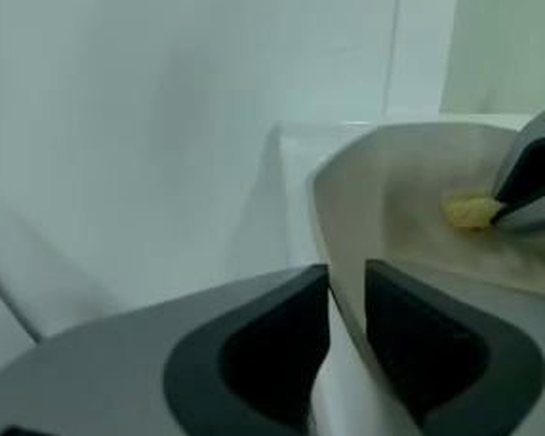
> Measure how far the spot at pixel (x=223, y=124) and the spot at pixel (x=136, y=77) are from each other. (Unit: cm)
13.9 centimetres
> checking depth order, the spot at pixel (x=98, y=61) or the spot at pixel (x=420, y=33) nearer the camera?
the spot at pixel (x=420, y=33)
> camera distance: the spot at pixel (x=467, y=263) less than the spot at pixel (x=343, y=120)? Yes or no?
yes
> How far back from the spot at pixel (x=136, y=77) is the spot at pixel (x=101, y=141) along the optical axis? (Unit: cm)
6.2 centimetres
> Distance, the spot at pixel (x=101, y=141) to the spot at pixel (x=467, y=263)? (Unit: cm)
49.4 centimetres
